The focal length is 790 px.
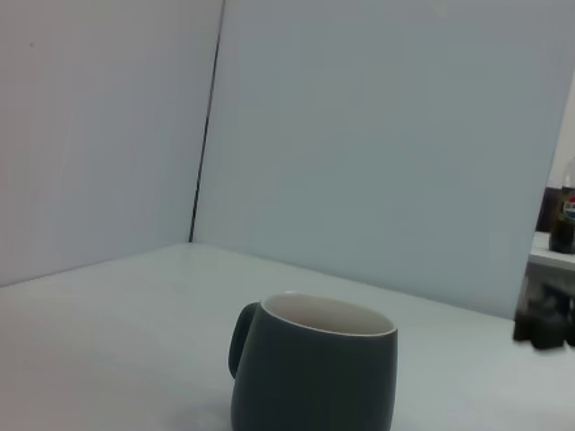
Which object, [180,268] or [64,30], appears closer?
[64,30]

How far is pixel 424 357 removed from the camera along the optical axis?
680 millimetres

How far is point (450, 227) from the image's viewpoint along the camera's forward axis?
87.7 cm

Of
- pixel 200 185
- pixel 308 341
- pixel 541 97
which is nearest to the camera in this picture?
pixel 308 341

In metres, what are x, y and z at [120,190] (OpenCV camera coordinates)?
(-0.173, -0.026, 0.825)

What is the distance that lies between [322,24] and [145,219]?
0.296m

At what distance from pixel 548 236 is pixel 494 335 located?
1043 millimetres

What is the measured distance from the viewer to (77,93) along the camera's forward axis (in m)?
0.726

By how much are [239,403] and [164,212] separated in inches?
19.42

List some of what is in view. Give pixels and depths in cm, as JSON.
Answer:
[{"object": "cup", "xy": [316, 386], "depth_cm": 42.2}, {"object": "bottle", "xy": [569, 216], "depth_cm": 169.2}]

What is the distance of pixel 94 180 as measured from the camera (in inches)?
30.70

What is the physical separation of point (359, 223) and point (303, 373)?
0.503 m

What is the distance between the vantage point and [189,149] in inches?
36.91

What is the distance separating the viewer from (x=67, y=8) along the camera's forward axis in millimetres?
688

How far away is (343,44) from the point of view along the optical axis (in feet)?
2.956

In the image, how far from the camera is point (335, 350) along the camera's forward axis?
0.421 metres

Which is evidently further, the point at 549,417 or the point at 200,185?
the point at 200,185

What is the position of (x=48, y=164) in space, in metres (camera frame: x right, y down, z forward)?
(-0.213, -0.045, 0.712)
